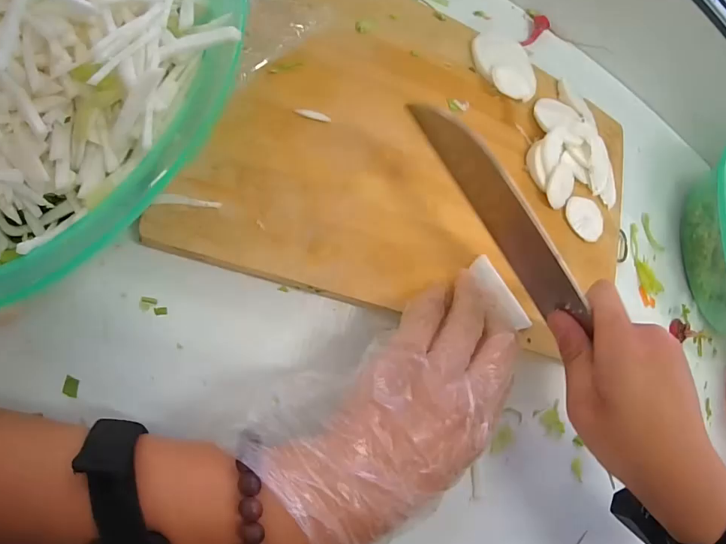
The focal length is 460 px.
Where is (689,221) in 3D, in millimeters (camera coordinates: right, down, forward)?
(307, -59, 361)

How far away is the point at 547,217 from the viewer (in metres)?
0.29

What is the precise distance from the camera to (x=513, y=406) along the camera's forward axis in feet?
0.95

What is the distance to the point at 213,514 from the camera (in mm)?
155

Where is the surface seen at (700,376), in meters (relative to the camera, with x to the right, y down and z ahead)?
(0.338, 0.097, 0.366)

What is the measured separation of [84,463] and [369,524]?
12.0 cm

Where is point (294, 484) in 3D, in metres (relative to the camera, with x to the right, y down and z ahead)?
(-0.029, 0.081, 0.164)

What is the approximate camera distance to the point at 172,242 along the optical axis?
21.9cm

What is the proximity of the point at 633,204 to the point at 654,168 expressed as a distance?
0.07m

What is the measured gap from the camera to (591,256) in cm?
30.6

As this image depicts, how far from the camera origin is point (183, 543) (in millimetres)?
148

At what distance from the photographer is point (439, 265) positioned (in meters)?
0.26

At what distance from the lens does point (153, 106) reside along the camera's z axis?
0.17m

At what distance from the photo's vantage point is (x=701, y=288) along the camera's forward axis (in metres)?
0.35
